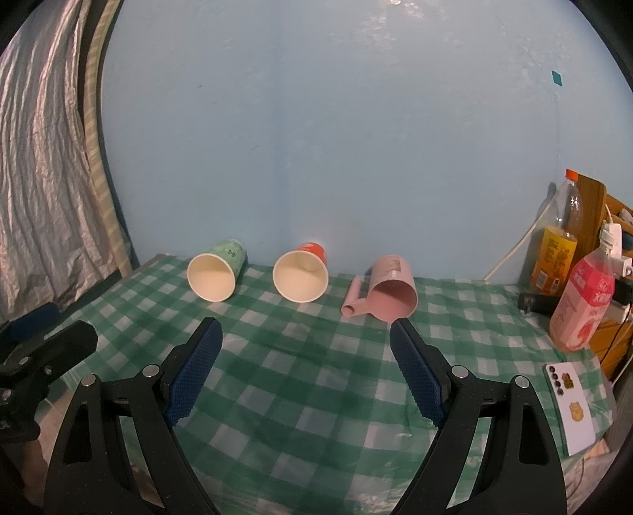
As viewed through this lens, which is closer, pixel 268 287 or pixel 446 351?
pixel 446 351

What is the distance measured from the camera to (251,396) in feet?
0.755

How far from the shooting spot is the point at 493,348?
0.845 feet

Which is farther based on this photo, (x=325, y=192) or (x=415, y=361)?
(x=325, y=192)

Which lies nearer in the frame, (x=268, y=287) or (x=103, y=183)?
(x=268, y=287)

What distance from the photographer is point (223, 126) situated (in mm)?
400

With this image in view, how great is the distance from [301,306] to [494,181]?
406 mm

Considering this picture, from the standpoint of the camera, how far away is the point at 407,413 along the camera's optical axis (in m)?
0.201

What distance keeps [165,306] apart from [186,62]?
497 mm

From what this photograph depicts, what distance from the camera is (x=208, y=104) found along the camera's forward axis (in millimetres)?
384

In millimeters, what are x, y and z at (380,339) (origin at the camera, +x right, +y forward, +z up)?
(98, 307, -111)

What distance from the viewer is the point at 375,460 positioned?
0.159 meters

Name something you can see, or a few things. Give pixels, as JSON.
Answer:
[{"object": "phone", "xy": [570, 408]}]

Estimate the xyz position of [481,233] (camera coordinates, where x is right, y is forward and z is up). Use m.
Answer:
(0.325, 0.374, 0.045)

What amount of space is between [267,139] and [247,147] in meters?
0.043

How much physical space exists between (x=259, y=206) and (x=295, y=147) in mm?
131

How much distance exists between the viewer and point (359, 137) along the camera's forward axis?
1.187 ft

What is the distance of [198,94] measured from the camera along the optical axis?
1.241 ft
